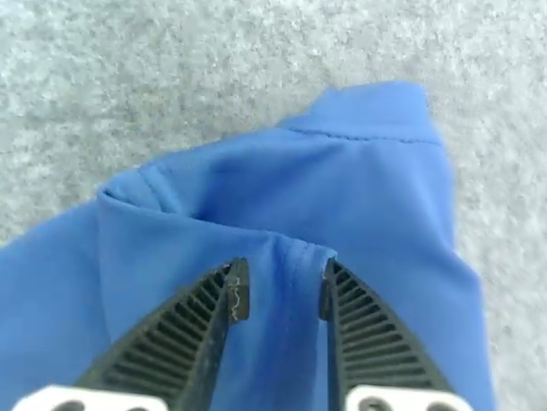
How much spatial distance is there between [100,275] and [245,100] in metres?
0.080

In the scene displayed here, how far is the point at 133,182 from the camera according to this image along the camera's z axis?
12.8cm

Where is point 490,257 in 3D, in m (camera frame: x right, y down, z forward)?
(0.098, 0.023, 0.183)

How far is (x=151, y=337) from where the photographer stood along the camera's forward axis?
9.3 cm

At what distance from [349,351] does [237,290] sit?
42mm

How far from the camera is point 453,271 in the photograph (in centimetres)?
14.4

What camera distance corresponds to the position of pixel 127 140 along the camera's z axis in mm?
143

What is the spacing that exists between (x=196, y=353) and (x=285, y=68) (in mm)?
111

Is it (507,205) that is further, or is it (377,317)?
(507,205)

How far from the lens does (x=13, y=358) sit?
0.414ft

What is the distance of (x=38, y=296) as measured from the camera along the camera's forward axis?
127 mm

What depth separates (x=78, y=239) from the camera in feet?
0.424

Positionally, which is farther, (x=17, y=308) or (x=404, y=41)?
(x=404, y=41)

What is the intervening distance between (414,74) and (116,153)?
124 millimetres

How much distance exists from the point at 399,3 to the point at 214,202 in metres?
0.116

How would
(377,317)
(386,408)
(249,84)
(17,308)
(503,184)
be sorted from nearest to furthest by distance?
(386,408)
(377,317)
(17,308)
(249,84)
(503,184)

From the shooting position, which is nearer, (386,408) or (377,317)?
(386,408)

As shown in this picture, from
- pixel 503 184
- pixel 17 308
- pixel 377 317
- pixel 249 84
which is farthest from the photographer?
pixel 503 184

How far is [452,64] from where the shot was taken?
0.176 m

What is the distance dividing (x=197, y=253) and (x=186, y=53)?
0.073m

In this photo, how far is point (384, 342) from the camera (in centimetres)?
9.4

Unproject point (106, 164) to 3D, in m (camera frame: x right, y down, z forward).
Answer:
(-0.058, -0.014, 0.142)

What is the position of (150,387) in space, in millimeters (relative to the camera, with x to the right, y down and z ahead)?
(-24, 36, 81)
